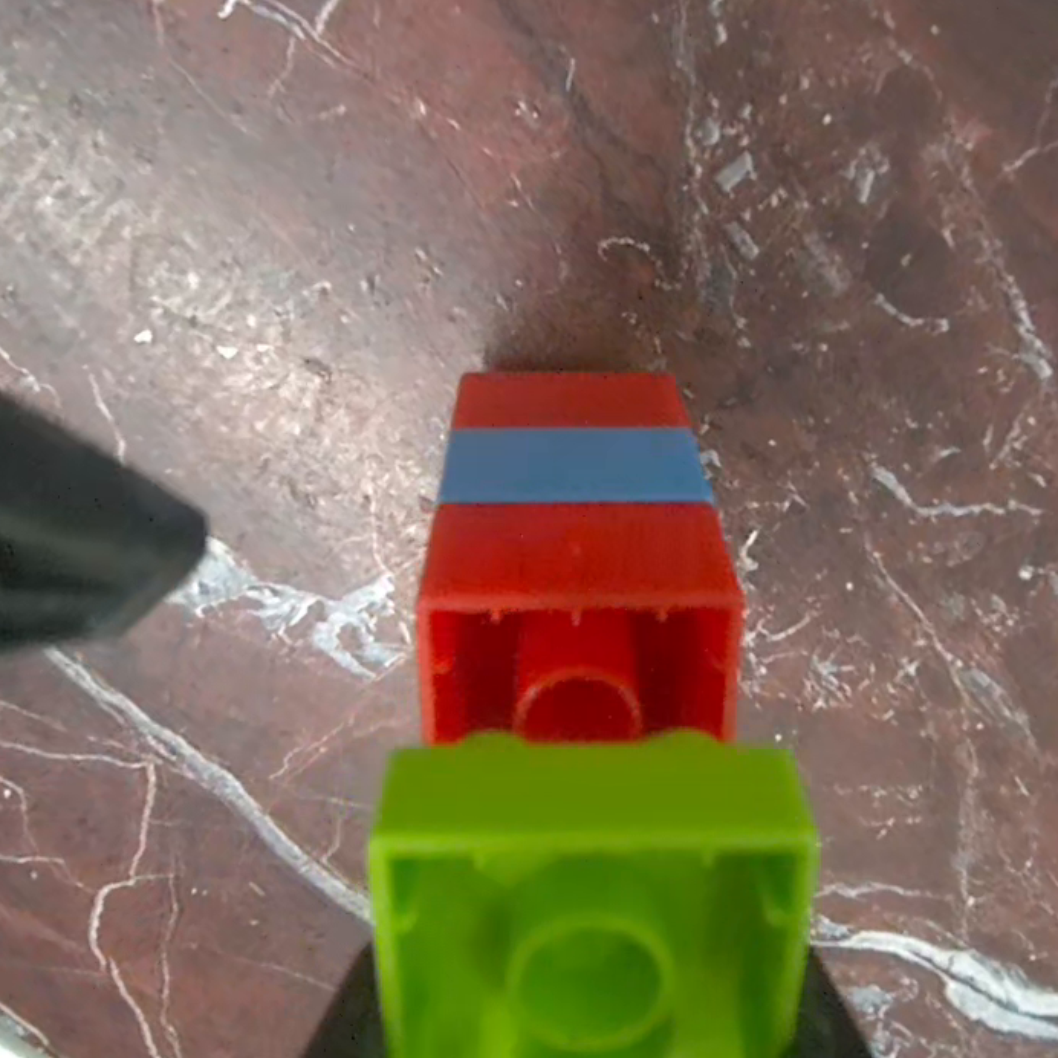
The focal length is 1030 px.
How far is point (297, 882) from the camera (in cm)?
24.0
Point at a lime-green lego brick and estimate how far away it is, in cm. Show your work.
Position in the image: (587, 881)
Opposite edges: (387, 1034), (791, 1034)
Size in pixels = 791 − 387 = 404 px
Physical size ≈ 3.1 cm
Depth = focal length × physical size ÷ size in pixels = 1030 × 3.1 ÷ 404 = 7.9 cm
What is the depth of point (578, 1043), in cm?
7.8
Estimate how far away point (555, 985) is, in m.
0.079
